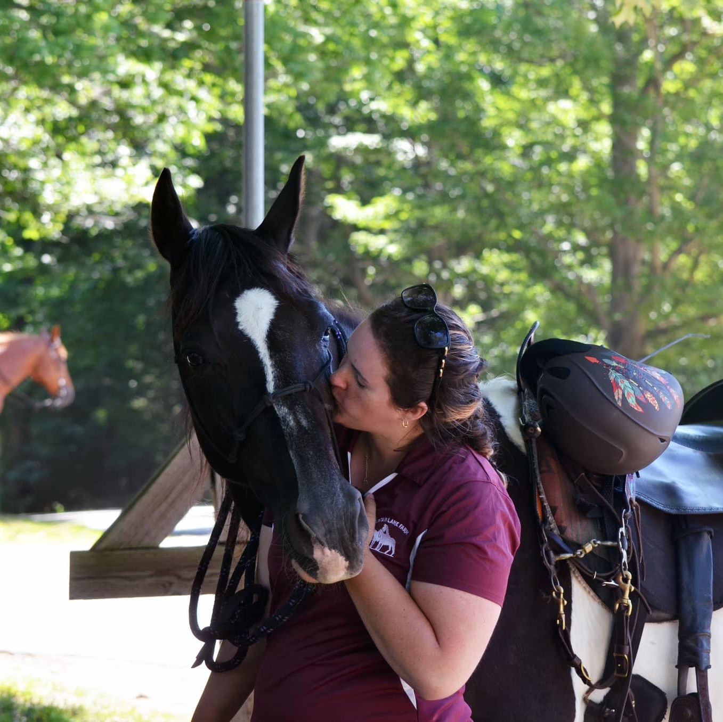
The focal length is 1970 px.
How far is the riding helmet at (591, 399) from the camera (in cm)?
353.1
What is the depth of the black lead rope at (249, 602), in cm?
346.1
